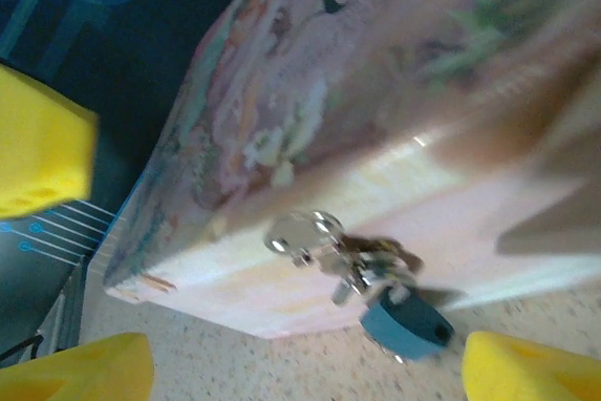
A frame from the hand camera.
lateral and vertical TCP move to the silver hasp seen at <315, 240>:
0.2 cm right and 2.0 cm up
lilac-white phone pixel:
not visible
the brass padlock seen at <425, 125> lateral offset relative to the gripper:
not in this picture
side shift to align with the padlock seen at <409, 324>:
3.1 cm right
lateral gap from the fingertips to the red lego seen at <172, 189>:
not found
